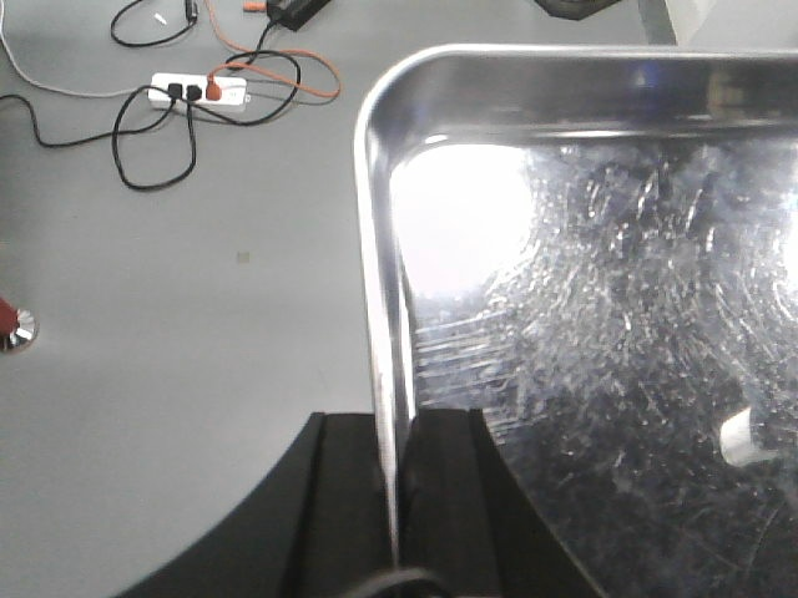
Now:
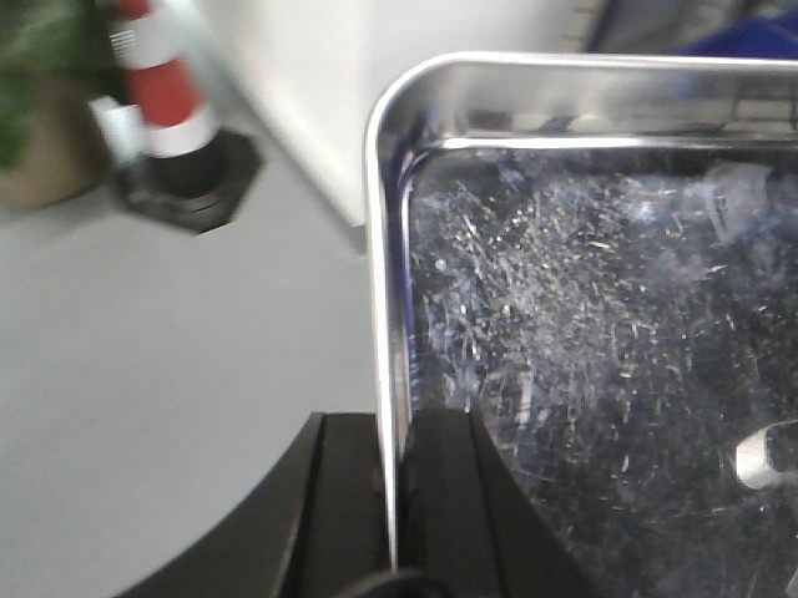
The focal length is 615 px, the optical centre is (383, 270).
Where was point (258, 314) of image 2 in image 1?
[224, 346]
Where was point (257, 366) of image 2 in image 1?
[222, 400]
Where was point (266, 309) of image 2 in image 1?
[232, 341]
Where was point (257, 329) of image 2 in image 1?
[223, 362]
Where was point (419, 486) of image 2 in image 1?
on the gripper
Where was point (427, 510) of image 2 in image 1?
on the gripper
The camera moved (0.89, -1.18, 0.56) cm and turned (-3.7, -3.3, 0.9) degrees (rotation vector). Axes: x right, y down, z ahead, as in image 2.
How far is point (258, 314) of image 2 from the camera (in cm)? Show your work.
Same point in image 1: (224, 346)
Lens distortion: small
Without the rotation = (224, 346) rotated by (3.7, 3.3, -0.9) degrees = (263, 307)
Shift in y = 307 - 314 = -7 px, too small to triangulate
Depth ≈ 120.9 cm
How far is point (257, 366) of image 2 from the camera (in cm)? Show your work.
Same point in image 1: (222, 400)
Lens distortion: small
Without the rotation = (222, 400) rotated by (3.7, 3.3, -0.9) degrees = (263, 360)
Shift in x = 263 - 257 = 6 px, too small to triangulate
Depth ≈ 115.4 cm
